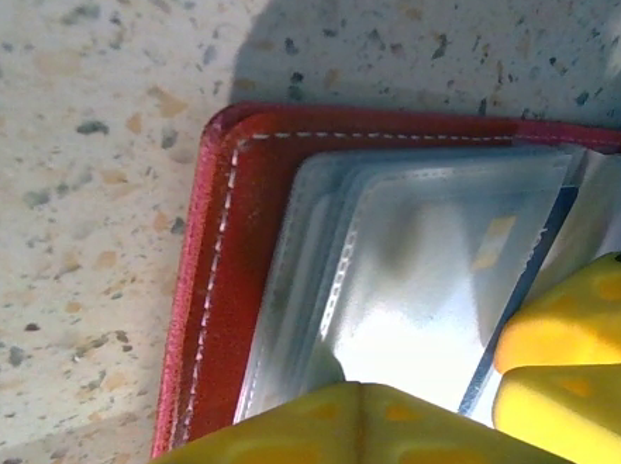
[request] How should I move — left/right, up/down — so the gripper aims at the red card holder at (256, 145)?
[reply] Left by 12 mm and up by 50 mm
